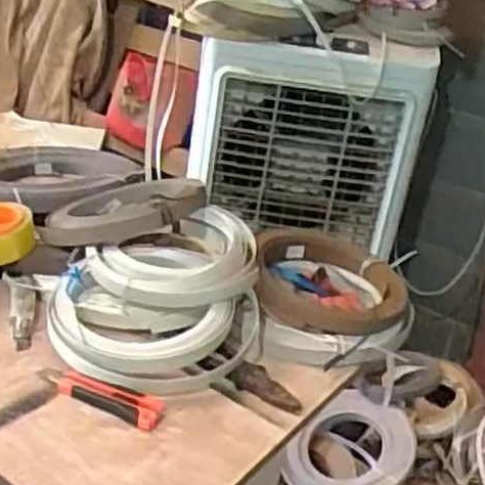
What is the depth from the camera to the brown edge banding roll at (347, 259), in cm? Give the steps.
Opposite edges: (256, 283), (409, 298)
Real size parallel to the image plane ≈ 20.6 cm
Size in the image = √((409 - 256)² + (298 - 283)²) = 154 px
Focal length ≈ 770 px
Distance from the camera = focal length × real size / size in the image = 770 × 20.6 / 154 = 103.0 cm
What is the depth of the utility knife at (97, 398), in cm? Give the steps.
Opposite edges: (39, 374), (163, 414)
Real size parallel to the image plane ≈ 13.7 cm
Size in the image = √((163 - 39)² + (414 - 374)²) = 130 px
Distance from the camera = focal length × real size / size in the image = 770 × 13.7 / 130 = 81.1 cm
